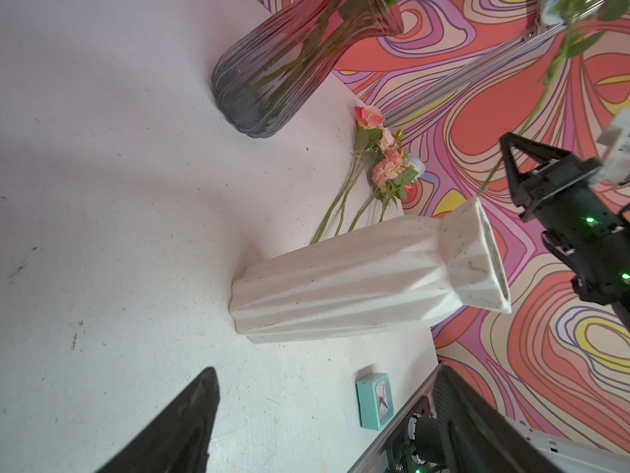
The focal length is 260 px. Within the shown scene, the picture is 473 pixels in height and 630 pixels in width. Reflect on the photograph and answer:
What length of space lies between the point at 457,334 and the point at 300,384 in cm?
57.9

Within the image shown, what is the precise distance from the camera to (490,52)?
0.693 m

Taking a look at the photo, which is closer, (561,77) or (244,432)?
(244,432)

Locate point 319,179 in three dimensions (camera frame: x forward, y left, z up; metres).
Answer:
(0.472, -0.009, 0.096)

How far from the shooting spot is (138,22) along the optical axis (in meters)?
0.281

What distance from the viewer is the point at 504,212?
0.667 meters

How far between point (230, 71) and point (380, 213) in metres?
0.446

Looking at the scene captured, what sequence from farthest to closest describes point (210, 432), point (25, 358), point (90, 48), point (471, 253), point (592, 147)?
point (592, 147) > point (90, 48) > point (25, 358) > point (471, 253) > point (210, 432)

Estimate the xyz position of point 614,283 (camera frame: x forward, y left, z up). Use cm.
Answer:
(25.5, -30.5, -4.4)

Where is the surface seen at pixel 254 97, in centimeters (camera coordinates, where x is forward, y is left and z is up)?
(31.2, 7.0, 15.2)

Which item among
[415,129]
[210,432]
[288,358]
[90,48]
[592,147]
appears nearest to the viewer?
[210,432]

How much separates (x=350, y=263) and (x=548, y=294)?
0.677m

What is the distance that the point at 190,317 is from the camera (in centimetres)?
25.0

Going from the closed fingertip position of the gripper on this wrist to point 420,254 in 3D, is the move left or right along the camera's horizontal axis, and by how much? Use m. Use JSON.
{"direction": "right", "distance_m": 0.063}

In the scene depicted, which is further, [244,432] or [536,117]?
[536,117]

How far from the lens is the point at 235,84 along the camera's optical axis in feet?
1.012

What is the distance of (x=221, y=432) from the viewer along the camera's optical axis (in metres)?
0.245

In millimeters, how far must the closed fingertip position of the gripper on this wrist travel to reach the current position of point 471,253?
107

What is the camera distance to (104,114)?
9.30 inches

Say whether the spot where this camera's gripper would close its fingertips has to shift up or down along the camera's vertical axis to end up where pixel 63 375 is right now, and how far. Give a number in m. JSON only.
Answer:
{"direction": "down", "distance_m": 0.035}

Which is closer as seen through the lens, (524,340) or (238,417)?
(238,417)

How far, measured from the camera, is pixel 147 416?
0.209m

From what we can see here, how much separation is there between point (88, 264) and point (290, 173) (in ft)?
0.891

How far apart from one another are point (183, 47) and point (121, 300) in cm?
27.5

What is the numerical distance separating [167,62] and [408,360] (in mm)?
624

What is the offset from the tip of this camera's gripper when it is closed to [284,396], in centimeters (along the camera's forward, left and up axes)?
(21.0, 3.8, -12.0)

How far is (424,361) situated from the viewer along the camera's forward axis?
2.063 feet
